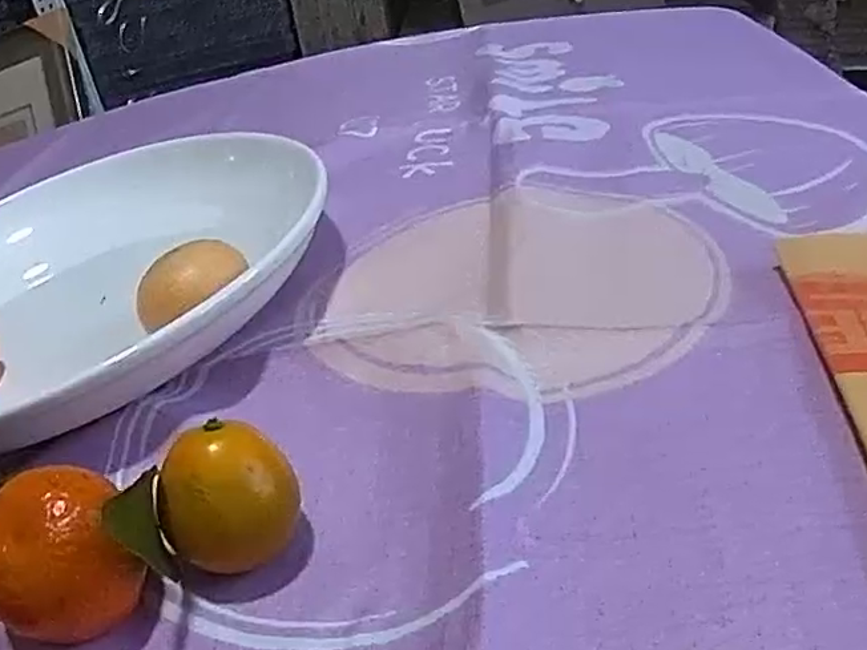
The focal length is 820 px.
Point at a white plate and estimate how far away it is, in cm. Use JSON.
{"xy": [51, 261], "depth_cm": 41.8}
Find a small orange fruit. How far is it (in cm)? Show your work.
Location: (229, 488)
Edges: (228, 422), (228, 573)
Size in the image = 573 − 422 = 151 px
True size ≈ 3.8 cm
Depth = focal length × true size / size in the image = 820 × 3.8 / 151 = 20.6 cm
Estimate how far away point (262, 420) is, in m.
0.264
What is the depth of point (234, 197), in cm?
39.2
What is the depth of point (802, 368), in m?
0.217
